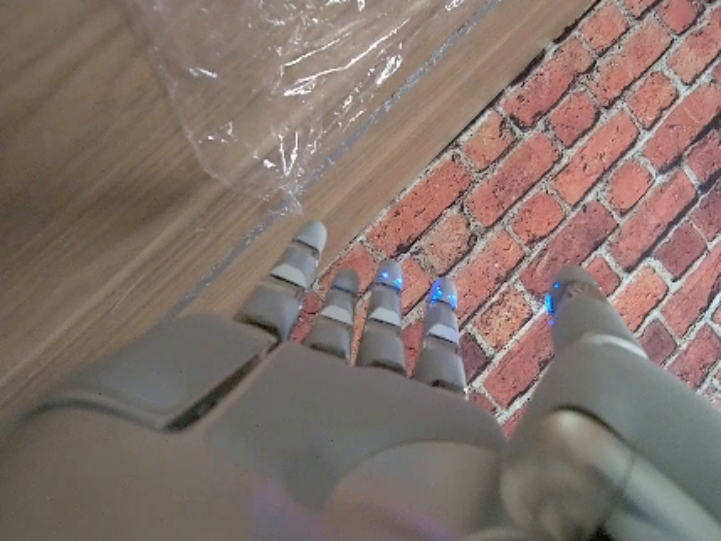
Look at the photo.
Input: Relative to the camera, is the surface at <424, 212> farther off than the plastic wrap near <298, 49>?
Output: Yep
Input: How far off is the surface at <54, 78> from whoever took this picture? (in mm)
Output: 137 mm or so.
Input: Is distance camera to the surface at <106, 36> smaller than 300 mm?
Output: Yep
